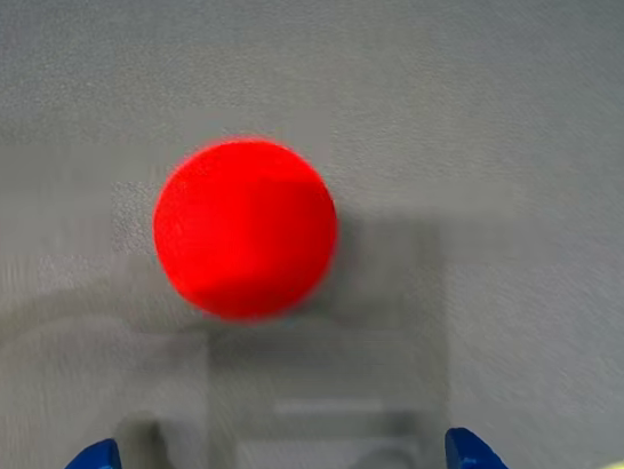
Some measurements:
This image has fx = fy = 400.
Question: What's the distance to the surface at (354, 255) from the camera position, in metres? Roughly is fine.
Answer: approximately 0.17m

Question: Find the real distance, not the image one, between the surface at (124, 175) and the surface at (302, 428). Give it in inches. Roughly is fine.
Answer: approximately 5in

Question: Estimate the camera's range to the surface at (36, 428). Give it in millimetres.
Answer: approximately 147mm

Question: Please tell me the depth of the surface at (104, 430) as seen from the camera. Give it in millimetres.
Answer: approximately 149mm

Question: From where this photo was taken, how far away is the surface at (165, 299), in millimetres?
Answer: approximately 158mm

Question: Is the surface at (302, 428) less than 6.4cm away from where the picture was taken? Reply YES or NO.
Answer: NO

